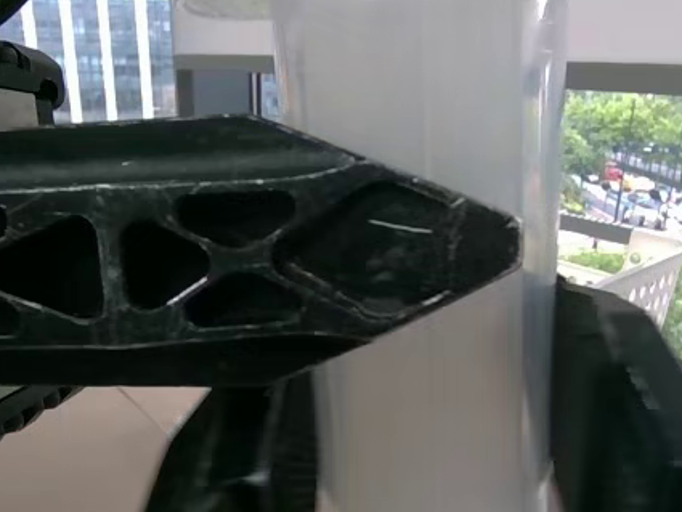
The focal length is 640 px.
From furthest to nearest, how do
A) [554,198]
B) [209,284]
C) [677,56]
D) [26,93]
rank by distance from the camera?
[677,56]
[26,93]
[554,198]
[209,284]

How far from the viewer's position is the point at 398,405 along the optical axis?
8.3cm

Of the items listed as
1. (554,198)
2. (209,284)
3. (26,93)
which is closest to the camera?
(209,284)

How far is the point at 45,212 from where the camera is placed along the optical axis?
0.201 ft

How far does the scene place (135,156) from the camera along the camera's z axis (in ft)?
0.207

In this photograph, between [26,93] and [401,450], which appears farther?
[26,93]

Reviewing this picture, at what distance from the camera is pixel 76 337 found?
6.3cm

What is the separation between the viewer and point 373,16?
73 millimetres

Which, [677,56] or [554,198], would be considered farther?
[677,56]

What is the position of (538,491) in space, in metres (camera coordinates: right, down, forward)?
(0.030, 0.036, 0.092)

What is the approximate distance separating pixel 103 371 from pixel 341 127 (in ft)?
0.128

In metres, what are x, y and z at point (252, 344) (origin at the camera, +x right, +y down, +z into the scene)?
(-0.009, 0.009, 0.063)

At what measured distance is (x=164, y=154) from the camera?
6.3 cm

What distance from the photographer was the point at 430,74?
7.3 cm

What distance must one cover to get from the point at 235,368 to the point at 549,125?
0.050m

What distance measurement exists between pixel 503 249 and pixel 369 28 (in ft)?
0.099

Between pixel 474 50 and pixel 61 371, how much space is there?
57mm

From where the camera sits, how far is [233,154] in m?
0.062

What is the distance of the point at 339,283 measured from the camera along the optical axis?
6.3cm

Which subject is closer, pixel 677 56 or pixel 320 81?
pixel 320 81

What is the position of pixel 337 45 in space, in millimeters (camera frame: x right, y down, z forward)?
(0, -25, 75)
